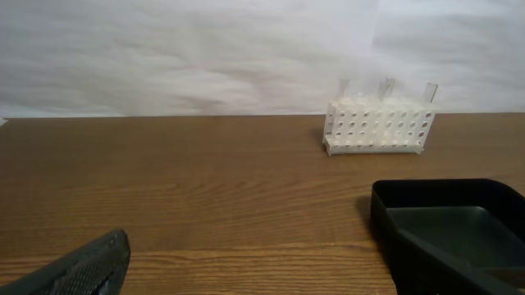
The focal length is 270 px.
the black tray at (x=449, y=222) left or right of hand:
right
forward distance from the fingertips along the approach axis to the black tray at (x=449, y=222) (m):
0.197
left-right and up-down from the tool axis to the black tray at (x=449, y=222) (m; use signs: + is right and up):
0.241, -0.162
